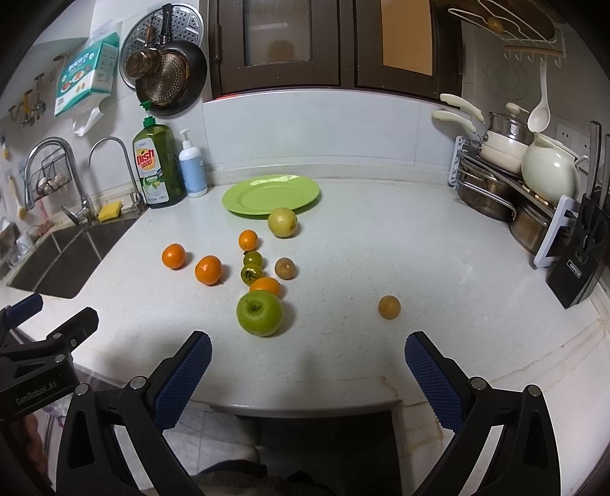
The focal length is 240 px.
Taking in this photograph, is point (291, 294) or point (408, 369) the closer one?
point (408, 369)

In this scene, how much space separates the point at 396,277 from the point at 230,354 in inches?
9.45

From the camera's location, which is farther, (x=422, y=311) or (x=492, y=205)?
(x=492, y=205)

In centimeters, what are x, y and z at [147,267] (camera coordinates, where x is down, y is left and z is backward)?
(0.9, 28.3, -34.5)

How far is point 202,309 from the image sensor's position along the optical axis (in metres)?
0.280

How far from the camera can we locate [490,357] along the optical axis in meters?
0.203

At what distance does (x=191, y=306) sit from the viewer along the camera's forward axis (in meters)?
0.282

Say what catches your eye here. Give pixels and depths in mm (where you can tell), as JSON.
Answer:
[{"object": "small orange", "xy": [266, 286]}, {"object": "yellow-green citrus", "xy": [282, 222], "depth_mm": 370}, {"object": "empty green plate", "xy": [272, 195], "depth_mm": 526}, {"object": "knife block", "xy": [581, 259]}, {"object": "green apple", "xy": [260, 313], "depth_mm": 224}, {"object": "pot rack", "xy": [506, 178]}]

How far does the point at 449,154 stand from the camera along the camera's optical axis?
0.571m

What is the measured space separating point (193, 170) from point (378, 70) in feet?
1.903

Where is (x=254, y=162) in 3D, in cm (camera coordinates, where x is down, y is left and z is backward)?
(-27.8, 14.8, -60.1)

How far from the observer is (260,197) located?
20.59 inches

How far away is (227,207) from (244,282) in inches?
8.98

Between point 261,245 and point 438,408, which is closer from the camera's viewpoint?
point 438,408

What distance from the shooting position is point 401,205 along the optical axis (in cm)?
49.7

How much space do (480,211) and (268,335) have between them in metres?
0.589

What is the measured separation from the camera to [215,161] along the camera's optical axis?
23.29 inches

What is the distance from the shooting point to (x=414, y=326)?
252 millimetres
